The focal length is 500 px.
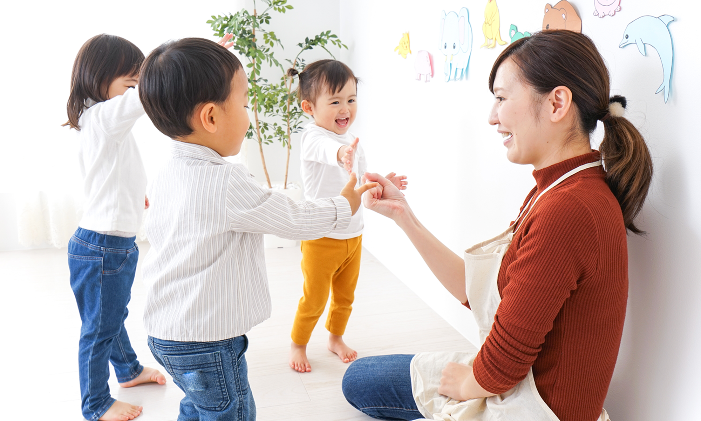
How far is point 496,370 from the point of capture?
3.33 feet

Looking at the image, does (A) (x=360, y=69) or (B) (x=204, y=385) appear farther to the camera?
(A) (x=360, y=69)

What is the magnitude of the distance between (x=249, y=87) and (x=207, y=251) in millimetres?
2422

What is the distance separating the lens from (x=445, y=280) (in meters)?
1.36

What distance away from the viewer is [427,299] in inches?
94.8

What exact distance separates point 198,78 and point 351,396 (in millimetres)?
1048

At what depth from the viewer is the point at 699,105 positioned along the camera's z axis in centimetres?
95

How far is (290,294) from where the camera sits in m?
2.57

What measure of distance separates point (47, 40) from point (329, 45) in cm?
183

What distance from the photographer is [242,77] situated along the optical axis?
3.67 feet

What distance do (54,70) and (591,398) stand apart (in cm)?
348

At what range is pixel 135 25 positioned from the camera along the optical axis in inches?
129

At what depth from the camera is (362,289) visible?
2.63 m

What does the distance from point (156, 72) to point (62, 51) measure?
8.76 ft

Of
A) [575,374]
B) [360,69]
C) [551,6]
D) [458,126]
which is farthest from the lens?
[360,69]

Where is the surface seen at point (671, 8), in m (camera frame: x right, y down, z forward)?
(0.64, -0.40, 1.00)

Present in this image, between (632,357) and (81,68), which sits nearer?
(632,357)

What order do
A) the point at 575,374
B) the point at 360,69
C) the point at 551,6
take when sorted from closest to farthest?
the point at 575,374, the point at 551,6, the point at 360,69

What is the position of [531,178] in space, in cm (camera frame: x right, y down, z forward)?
(55, -10, 151)

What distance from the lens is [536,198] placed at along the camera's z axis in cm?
112

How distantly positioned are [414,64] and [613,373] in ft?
5.35

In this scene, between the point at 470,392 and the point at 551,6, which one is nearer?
the point at 470,392

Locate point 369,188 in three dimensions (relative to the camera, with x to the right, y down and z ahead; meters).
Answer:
(0.05, -0.06, 1.33)
